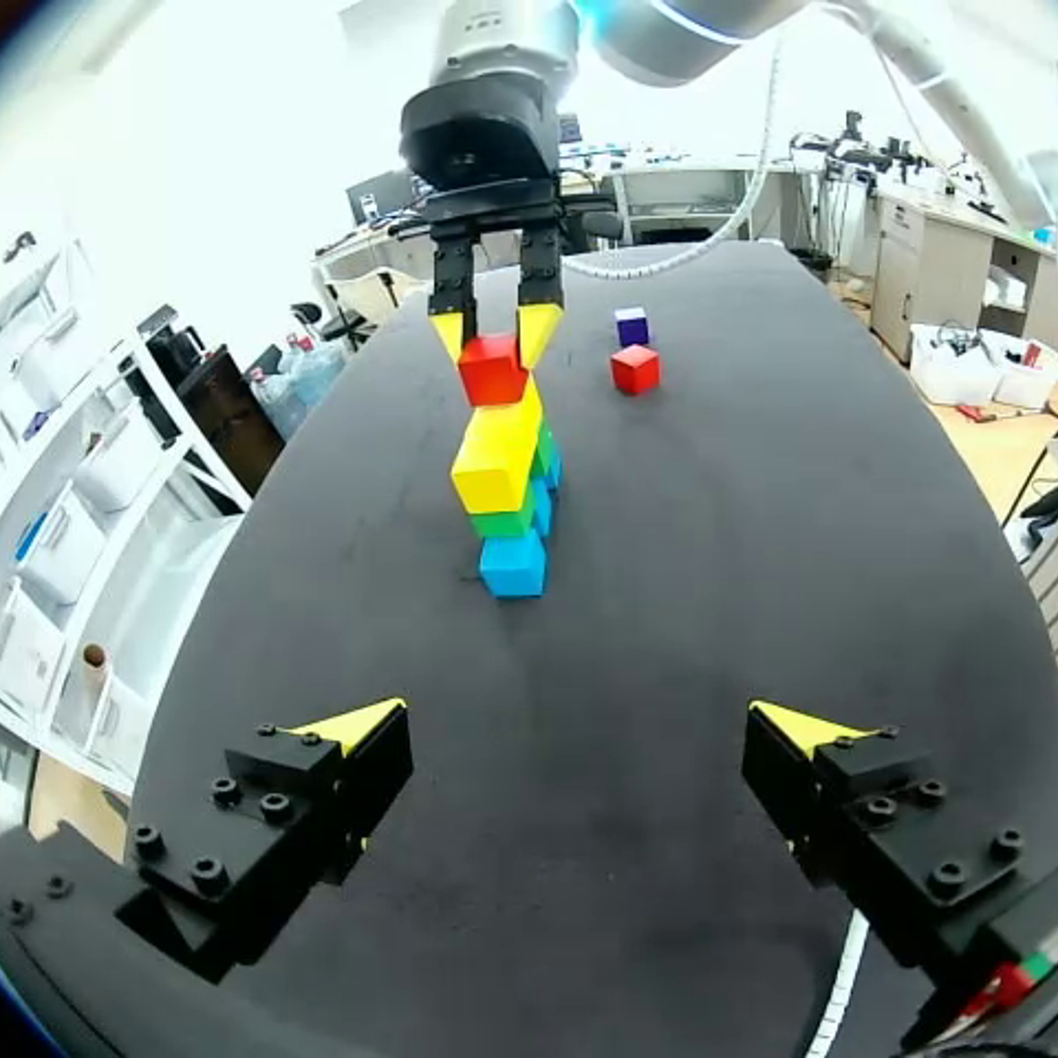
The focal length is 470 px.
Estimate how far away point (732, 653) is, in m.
0.231
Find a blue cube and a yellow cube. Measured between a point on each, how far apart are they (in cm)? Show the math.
Blue cube: pixel (512, 560), depth: about 25.9 cm
Yellow cube: pixel (501, 435), depth: about 23.7 cm
Gap across the image: about 6.6 cm
Depth gap = 25.9 - 23.7 = 2.2 cm
Distance = sqrt(gap across the image^2 + depth gap^2) = sqrt(6.6^2 + 2.2^2) = 7.0 cm
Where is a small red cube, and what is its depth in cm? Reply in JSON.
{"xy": [633, 364], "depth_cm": 37.1}
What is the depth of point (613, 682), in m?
0.234
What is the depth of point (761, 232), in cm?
228.0
